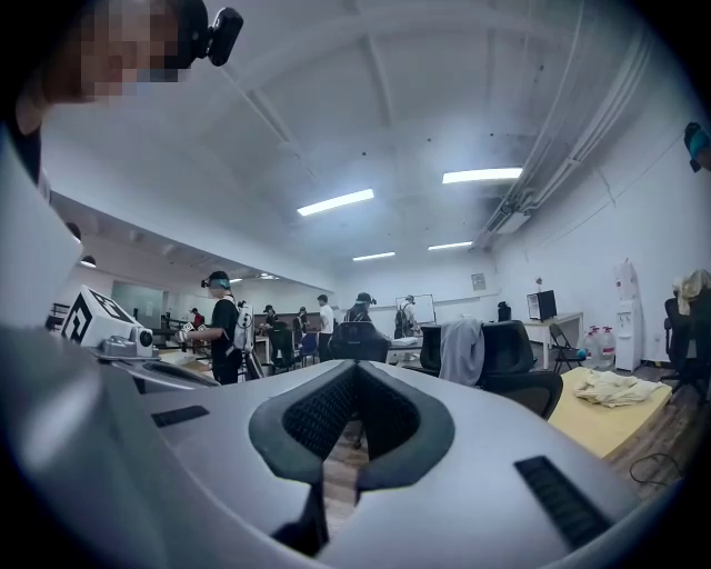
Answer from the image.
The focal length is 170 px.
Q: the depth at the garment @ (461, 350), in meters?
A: 0.332 m.
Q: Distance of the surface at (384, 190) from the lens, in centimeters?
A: 324.6 cm.
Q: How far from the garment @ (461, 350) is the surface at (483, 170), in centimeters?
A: 261.3 cm.
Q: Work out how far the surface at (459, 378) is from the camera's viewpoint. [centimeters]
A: 32.1 cm.
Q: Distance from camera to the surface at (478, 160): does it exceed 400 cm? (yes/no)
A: No.
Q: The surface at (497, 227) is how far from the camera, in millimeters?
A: 3173 mm.
